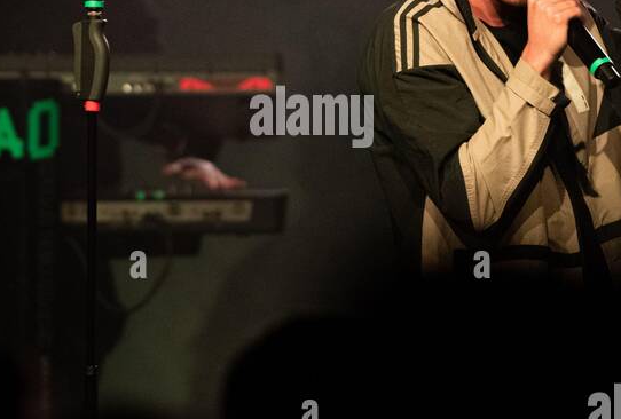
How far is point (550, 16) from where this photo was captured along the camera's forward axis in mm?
6377

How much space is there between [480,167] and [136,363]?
1130 millimetres

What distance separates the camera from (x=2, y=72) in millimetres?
6754

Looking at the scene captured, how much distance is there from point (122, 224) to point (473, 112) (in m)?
0.90

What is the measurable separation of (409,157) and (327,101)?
324 millimetres

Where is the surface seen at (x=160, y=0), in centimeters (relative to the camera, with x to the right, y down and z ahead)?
(-39, -54, 699)

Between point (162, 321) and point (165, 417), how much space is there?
250 millimetres

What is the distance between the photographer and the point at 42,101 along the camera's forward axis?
6782mm

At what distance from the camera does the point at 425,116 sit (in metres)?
6.67

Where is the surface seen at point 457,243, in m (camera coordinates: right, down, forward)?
(0.37, 0.08, 6.76)

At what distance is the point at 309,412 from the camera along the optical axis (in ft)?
22.9

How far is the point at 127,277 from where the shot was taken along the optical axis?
22.8 ft

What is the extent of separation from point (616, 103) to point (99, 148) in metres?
1.33

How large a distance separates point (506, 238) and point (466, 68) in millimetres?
445

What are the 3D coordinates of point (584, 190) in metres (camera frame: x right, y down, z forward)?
(0.69, -0.05, 6.78)

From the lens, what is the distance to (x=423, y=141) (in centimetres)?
667

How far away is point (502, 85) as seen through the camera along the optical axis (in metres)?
6.61

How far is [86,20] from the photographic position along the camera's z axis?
6323 mm
